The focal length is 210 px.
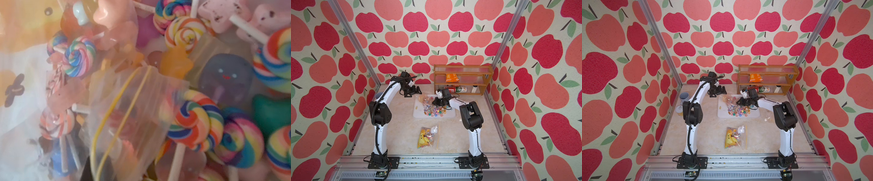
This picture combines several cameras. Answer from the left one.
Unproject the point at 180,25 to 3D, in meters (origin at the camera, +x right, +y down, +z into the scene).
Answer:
(0.020, -0.036, 0.126)

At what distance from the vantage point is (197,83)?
12.1 centimetres

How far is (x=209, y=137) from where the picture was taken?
10.8 centimetres

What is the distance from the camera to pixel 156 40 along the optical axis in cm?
14.1

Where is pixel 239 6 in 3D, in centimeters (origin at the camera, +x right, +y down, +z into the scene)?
(4.6, -4.0, 11.4)

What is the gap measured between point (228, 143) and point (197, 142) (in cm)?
1.3

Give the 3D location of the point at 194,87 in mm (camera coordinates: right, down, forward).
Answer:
(25, -3, 124)

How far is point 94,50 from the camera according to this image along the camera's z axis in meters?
0.13

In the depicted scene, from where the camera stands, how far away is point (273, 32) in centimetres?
10.7

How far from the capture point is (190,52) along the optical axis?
0.12 metres

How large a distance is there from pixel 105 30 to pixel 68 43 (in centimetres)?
2.8

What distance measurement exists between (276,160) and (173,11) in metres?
0.08

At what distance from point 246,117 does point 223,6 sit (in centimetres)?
5.2

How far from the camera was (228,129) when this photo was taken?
0.11 m

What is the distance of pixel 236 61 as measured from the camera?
0.11 meters

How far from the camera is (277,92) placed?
4.47 inches

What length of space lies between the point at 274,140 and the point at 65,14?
0.428ft

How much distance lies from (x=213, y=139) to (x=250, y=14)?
0.198 feet
